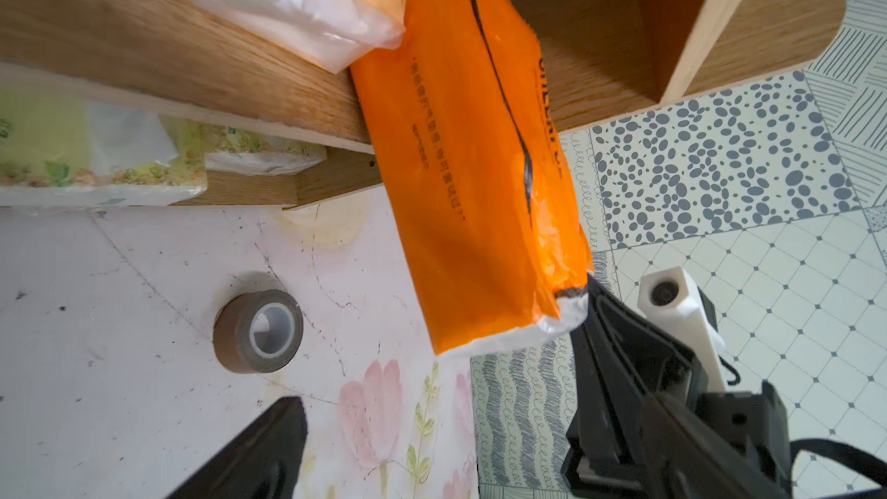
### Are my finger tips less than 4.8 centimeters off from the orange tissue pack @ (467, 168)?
no

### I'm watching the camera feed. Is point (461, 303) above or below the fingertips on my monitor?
above

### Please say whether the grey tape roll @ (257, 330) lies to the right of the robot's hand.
no

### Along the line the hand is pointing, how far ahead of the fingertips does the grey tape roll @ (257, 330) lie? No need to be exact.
approx. 5 inches

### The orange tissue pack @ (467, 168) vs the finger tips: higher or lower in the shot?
higher

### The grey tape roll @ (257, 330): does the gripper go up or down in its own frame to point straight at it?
down

